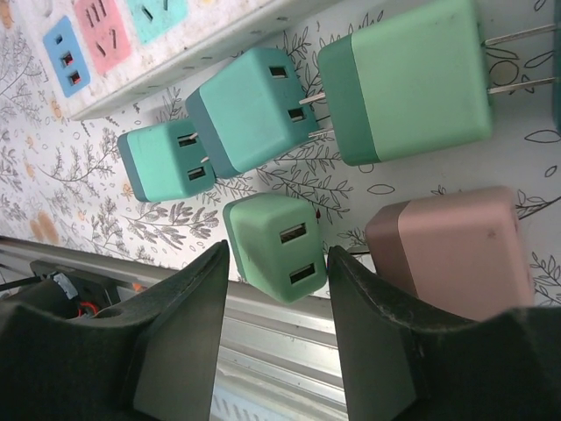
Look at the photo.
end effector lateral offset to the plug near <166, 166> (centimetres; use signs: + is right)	-5.8
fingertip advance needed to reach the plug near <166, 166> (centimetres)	4.9
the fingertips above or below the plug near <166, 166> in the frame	below
